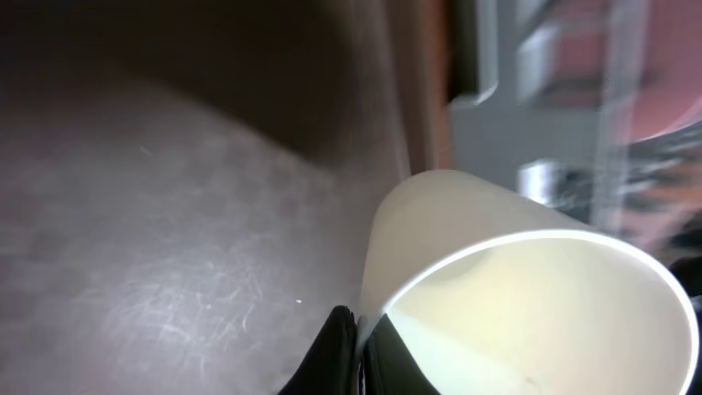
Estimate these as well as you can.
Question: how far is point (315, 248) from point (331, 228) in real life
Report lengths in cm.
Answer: 1.5 centimeters.

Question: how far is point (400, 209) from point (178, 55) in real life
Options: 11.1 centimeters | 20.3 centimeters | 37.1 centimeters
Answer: 11.1 centimeters

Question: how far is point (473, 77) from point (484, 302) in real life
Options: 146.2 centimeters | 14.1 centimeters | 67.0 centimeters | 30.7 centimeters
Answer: 14.1 centimeters

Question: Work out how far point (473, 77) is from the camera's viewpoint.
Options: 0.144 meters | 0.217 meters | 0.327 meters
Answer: 0.217 meters

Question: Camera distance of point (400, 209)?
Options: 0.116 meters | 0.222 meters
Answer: 0.116 meters

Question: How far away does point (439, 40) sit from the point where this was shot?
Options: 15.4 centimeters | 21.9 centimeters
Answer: 21.9 centimeters

